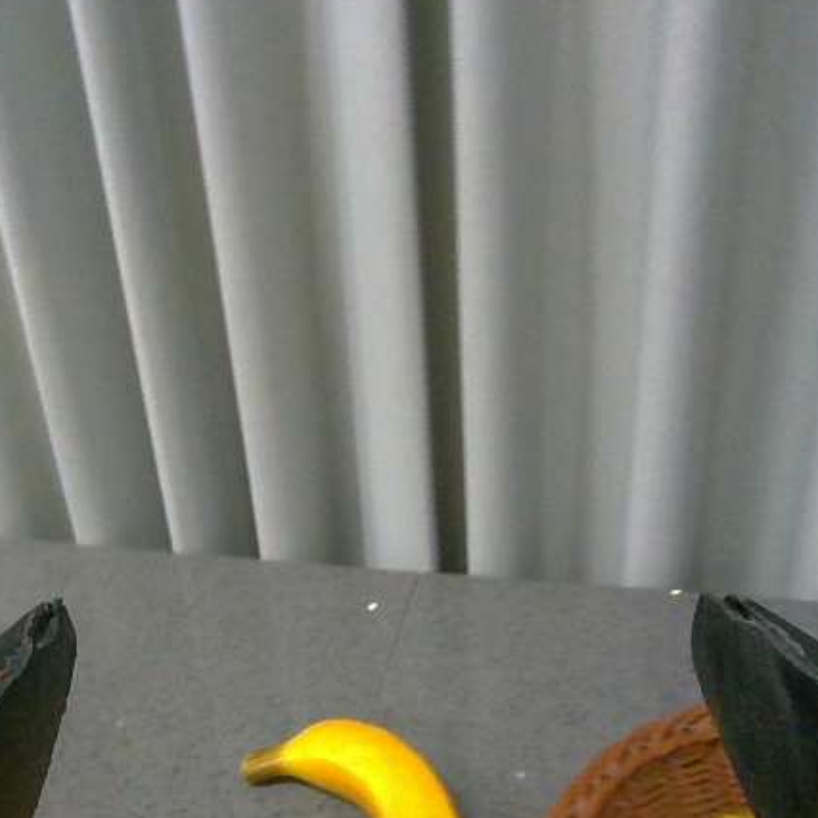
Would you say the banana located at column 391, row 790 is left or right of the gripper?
right
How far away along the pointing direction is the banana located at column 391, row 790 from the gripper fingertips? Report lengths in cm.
16.0
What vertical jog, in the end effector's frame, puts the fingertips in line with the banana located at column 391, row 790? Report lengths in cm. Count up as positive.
-25.9
